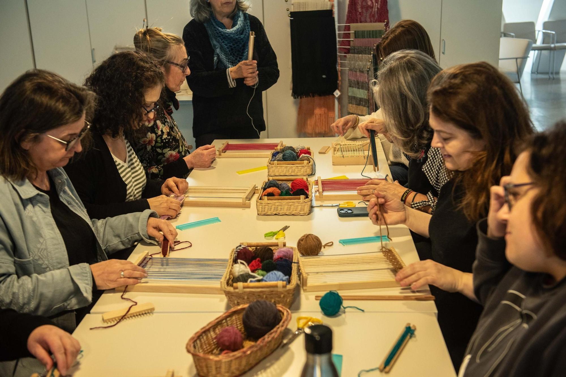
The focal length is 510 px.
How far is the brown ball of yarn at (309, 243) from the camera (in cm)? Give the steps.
Opposite edges: (296, 244), (322, 244)
Physical span across the view ≈ 8.5 cm
Apparent span = 322 - 296 = 26 px
Distance = focal length * physical span / apparent span = 510 * 8.5 / 26 = 166.7 cm
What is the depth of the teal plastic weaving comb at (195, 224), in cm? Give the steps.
Opposite edges: (176, 228), (219, 219)
Physical span across the view ≈ 17.5 cm
Apparent span = sqrt((219 - 176)^2 + (228 - 219)^2) = 44 px
Distance = focal length * physical span / apparent span = 510 * 17.5 / 44 = 202.8 cm
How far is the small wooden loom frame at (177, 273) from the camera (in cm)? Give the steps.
Opposite edges: (127, 287), (221, 290)
Physical span across the view ≈ 28.1 cm
Apparent span = sqrt((221 - 127)^2 + (290 - 287)^2) = 94 px
Distance = focal length * physical span / apparent span = 510 * 28.1 / 94 = 152.5 cm
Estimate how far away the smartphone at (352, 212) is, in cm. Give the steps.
Opposite edges: (337, 212), (367, 211)
Physical span across the view ≈ 12.5 cm
Apparent span = sqrt((367 - 337)^2 + (212 - 211)^2) = 30 px
Distance = focal length * physical span / apparent span = 510 * 12.5 / 30 = 212.5 cm
